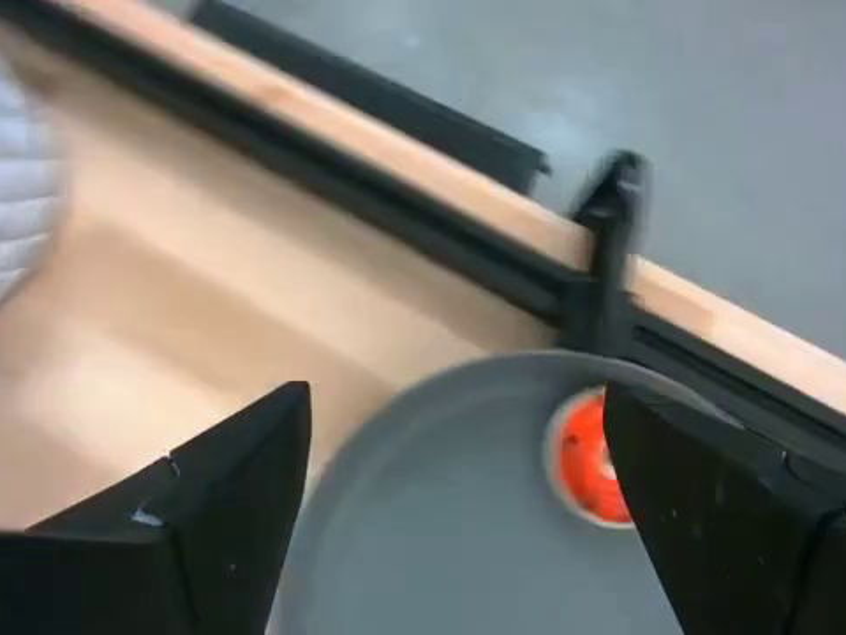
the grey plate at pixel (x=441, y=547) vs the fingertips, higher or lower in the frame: lower
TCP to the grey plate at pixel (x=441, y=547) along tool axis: 77 mm
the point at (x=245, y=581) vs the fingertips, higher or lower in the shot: lower
